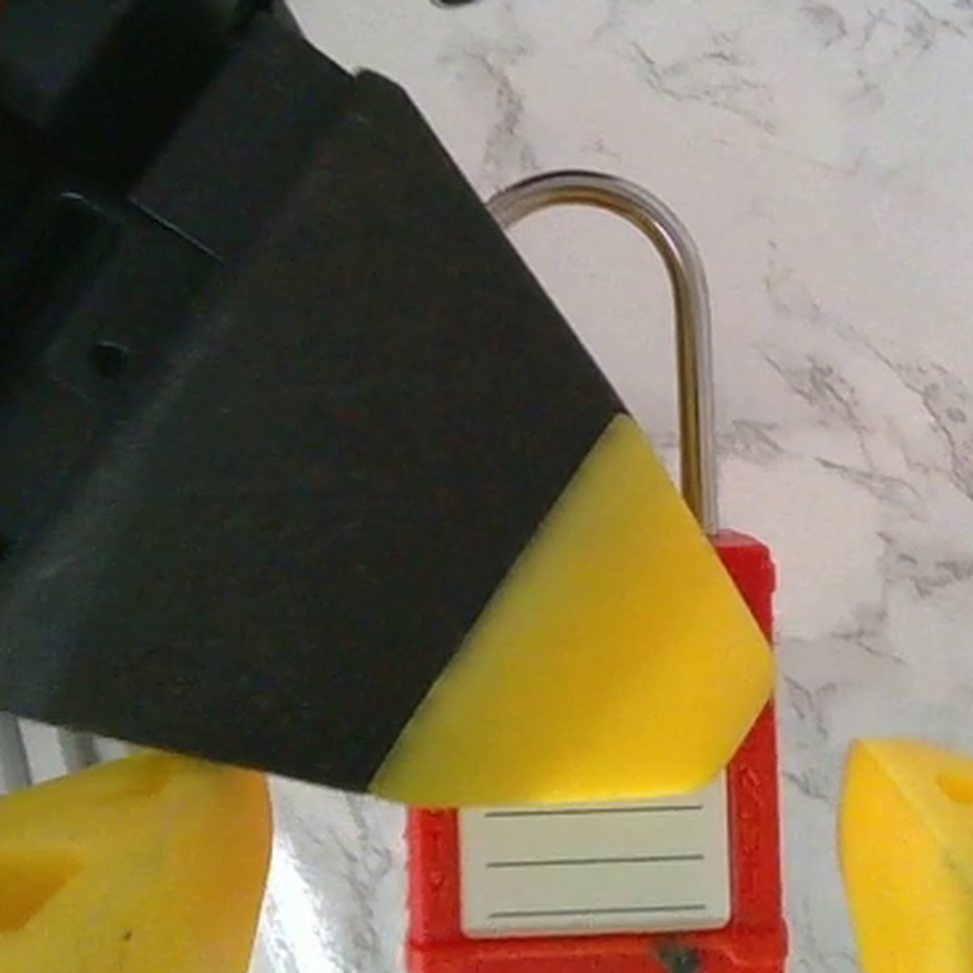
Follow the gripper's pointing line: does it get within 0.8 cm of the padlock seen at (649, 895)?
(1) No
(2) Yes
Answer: 1
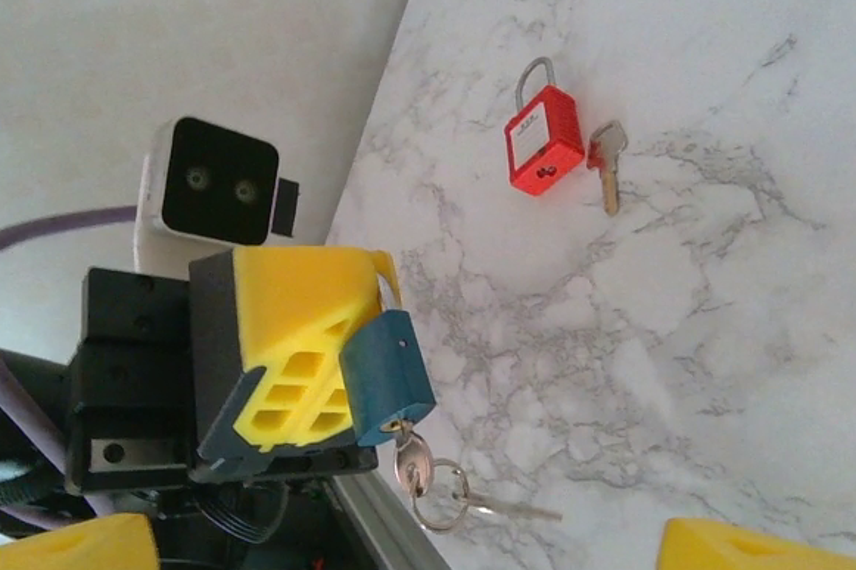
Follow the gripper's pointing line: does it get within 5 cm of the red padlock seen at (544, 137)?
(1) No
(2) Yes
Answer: 1
